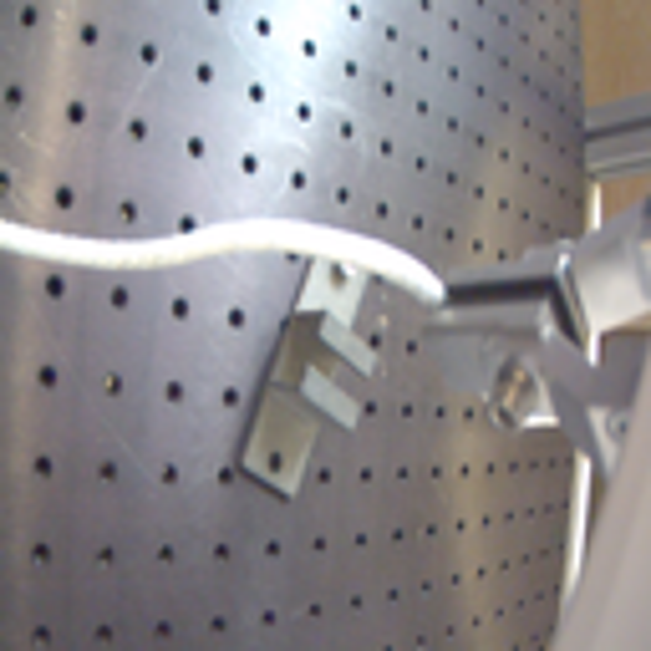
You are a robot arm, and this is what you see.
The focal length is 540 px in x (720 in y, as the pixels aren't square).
pixel of the fixture: (317, 389)
sensor-to-point (185, 338) distance: 206 millimetres.
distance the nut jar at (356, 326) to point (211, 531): Not in frame.
